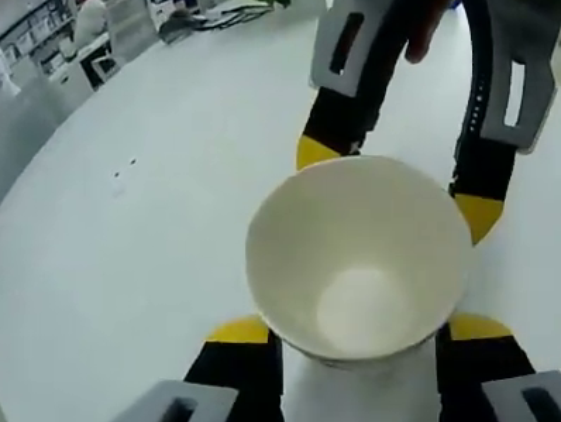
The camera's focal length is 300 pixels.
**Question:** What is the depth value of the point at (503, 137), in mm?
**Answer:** 84 mm

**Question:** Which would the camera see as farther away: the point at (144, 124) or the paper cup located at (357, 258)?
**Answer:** The point at (144, 124)

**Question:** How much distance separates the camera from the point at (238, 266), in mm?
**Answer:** 262 mm

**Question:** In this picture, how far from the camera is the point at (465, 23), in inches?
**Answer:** 17.8 in

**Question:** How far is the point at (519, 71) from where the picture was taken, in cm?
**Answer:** 31.3 cm

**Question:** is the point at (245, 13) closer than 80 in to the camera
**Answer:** Yes

